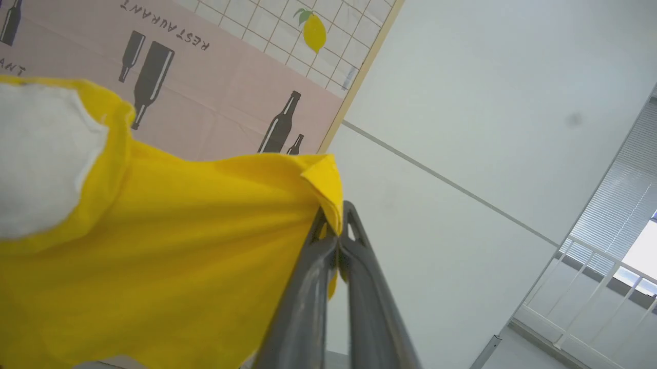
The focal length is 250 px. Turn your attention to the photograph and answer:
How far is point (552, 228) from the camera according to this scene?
1.03 m

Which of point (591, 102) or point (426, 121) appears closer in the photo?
point (426, 121)

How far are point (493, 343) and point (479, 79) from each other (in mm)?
1149

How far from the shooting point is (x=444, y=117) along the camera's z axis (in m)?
0.83

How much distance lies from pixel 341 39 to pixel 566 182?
3.435 ft

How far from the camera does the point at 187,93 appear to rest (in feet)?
1.79

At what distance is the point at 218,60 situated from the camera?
1.835 ft

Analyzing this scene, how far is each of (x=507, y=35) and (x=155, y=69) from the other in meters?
1.00

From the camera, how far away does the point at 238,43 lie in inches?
22.16

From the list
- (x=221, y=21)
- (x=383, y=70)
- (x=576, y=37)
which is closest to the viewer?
(x=221, y=21)

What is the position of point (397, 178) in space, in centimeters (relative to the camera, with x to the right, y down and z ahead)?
(23.2, -1.7, 86.1)

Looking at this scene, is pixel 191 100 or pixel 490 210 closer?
pixel 191 100

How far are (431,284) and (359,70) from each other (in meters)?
0.85

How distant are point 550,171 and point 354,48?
90.0cm

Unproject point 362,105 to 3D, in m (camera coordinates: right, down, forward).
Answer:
(0.101, -0.234, 0.765)

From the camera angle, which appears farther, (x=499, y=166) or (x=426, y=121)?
(x=499, y=166)

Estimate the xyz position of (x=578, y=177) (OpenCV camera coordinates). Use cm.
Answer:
(100.7, -2.3, 98.8)

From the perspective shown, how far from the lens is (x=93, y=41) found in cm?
48.9

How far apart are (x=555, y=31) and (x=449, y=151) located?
0.54 metres

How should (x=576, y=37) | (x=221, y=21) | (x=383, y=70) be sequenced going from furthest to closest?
1. (x=576, y=37)
2. (x=383, y=70)
3. (x=221, y=21)

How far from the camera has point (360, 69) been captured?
0.66 metres

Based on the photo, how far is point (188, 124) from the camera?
0.56 m

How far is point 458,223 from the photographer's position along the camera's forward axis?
95.0 cm
